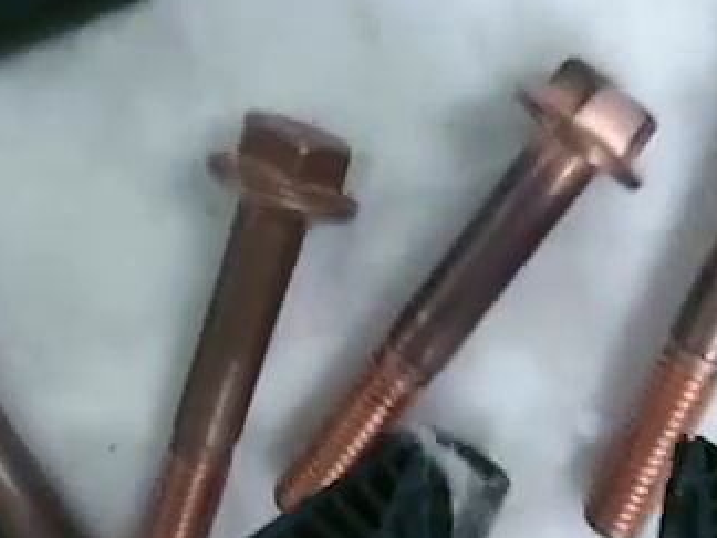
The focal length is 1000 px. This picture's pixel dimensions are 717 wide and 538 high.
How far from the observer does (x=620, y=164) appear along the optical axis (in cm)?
12.9

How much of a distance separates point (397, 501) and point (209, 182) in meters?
0.06

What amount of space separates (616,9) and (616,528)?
74 mm

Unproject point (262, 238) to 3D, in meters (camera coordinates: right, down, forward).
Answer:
(-0.013, -0.004, 0.144)

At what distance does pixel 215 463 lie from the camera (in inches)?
5.98

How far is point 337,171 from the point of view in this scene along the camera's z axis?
140 mm

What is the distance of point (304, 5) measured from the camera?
145mm

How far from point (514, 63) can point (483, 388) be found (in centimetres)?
4.8

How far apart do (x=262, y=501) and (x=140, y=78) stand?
65mm

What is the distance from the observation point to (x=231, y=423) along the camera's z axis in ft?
0.49

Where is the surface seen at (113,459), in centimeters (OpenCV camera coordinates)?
(-3.7, 2.9, 15.9)

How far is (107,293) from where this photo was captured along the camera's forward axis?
0.509 feet

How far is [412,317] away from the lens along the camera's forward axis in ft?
0.46

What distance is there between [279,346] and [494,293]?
35mm

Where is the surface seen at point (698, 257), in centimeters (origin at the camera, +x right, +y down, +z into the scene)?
(4.9, -0.2, 14.1)

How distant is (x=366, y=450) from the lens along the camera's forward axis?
14.6 centimetres

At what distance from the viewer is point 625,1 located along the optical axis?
0.451 feet

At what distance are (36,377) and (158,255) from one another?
0.088 ft
